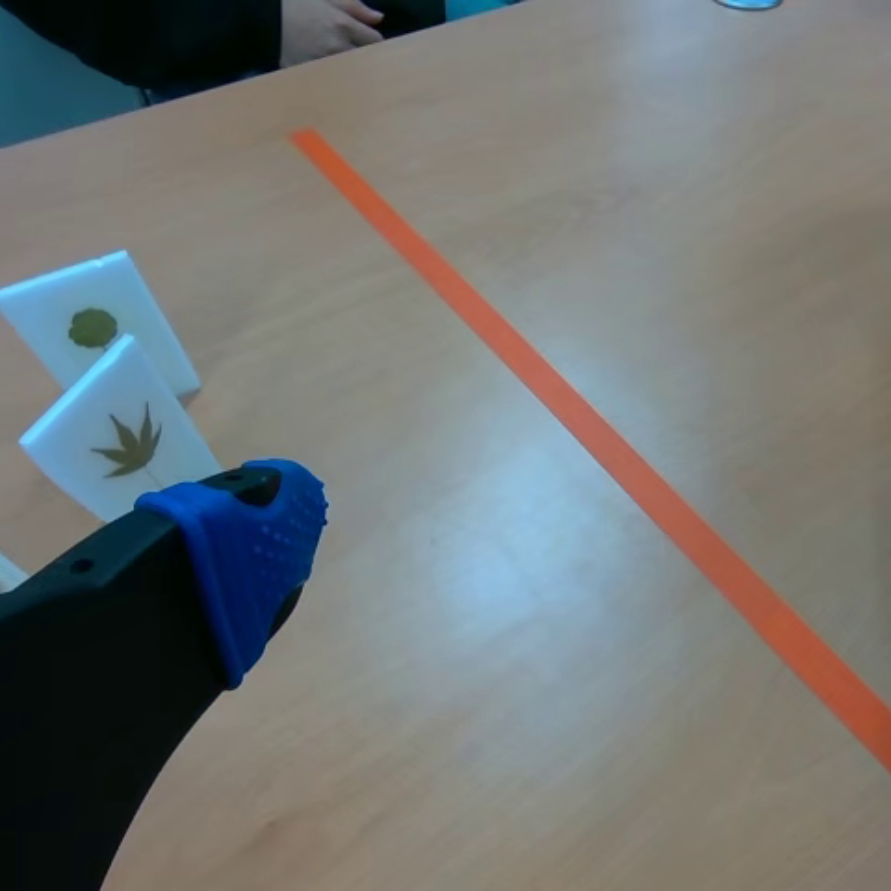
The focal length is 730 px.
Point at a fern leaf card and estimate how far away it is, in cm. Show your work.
Pixel: (117, 440)
Opposite edges: (54, 482), (176, 400)
Size in pixels = sqrt((176 - 54)^2 + (482 - 400)^2) = 147 px
Real size: about 5.9 cm
Depth = focal length * real size / size in pixels = 730 * 5.9 / 147 = 29.3 cm
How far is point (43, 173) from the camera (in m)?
0.502
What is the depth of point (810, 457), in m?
0.379
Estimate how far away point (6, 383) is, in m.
0.390
